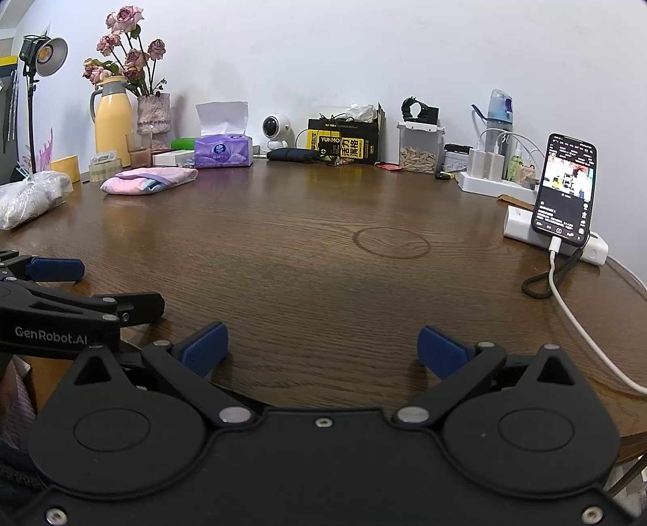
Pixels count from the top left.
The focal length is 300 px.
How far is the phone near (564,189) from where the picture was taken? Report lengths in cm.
27.0 cm
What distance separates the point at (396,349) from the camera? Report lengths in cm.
15.9 cm
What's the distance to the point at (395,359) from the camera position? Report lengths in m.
0.152 m
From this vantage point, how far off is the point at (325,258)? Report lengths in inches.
10.1 in
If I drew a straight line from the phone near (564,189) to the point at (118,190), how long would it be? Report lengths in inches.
26.7 in
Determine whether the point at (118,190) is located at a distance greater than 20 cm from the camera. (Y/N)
Y
